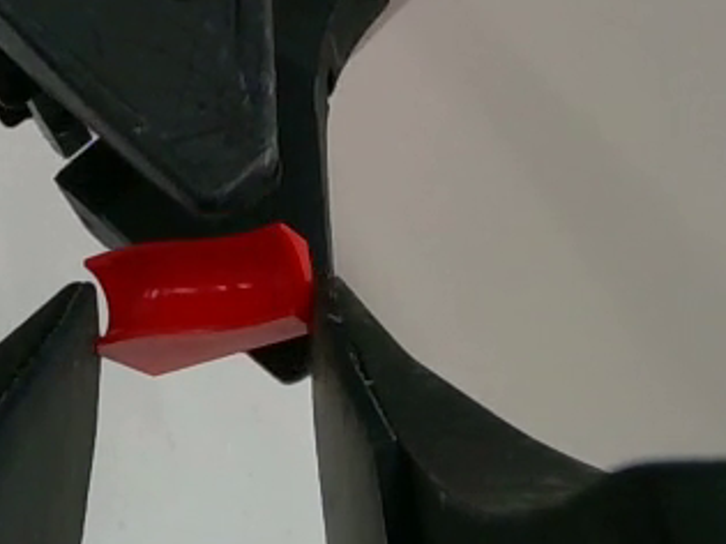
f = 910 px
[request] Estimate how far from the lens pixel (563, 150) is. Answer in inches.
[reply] approx. 31.6 inches
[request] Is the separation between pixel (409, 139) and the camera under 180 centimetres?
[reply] yes
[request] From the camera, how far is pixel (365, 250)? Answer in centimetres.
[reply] approx. 92.4 centimetres
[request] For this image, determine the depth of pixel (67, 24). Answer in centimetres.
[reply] approx. 13.1 centimetres
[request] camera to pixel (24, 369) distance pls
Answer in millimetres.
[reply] approx. 100 millimetres
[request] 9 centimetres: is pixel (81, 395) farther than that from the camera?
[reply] yes
